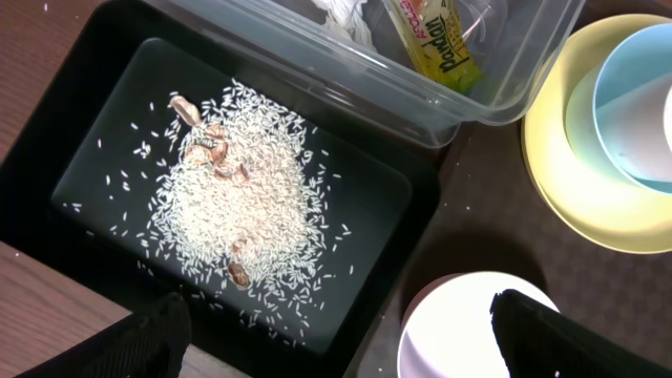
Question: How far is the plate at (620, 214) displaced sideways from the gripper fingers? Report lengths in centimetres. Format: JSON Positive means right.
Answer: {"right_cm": 23.3}

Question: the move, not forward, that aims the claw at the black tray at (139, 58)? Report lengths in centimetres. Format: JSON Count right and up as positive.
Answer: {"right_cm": -15.6, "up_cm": 4.8}

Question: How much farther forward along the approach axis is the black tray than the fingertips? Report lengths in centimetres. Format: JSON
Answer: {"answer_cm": 21.3}

